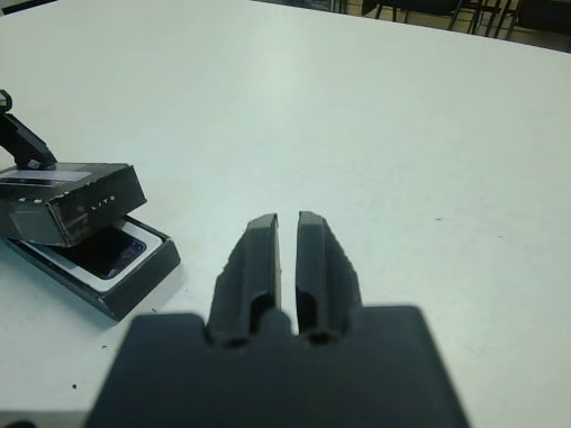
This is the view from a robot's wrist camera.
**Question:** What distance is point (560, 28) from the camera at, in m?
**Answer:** Approximately 1.748 meters.

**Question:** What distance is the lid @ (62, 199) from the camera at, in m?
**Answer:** Approximately 0.160 meters.

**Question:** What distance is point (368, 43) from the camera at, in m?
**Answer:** Approximately 0.473 meters.

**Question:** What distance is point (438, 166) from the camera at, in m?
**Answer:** Approximately 0.272 meters.

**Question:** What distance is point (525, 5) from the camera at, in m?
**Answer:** Approximately 1.879 meters.

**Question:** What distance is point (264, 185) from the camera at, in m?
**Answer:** Approximately 0.258 meters.

